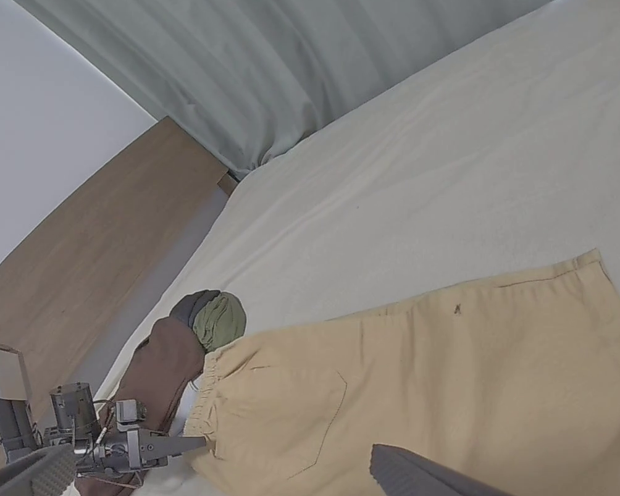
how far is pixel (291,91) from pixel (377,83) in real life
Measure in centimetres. About 31.1 cm.
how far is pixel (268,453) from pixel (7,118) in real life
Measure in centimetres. About 141.3 cm.
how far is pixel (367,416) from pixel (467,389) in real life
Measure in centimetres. About 8.5 cm.
